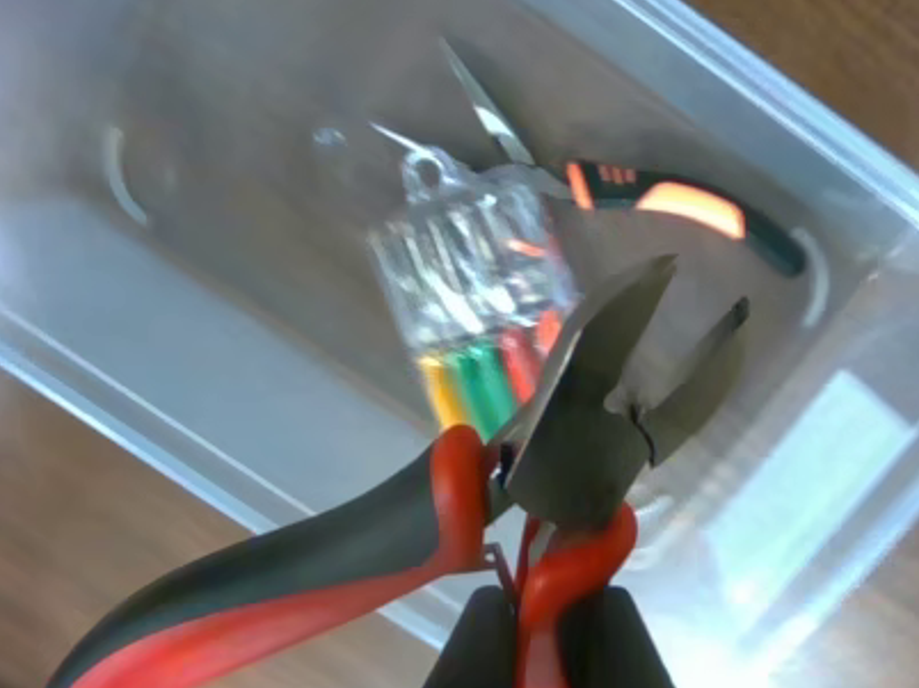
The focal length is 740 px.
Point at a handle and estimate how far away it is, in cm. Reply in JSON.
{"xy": [606, 186], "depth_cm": 26.8}
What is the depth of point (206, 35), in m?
0.285
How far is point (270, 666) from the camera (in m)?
0.354
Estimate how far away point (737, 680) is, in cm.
22.3
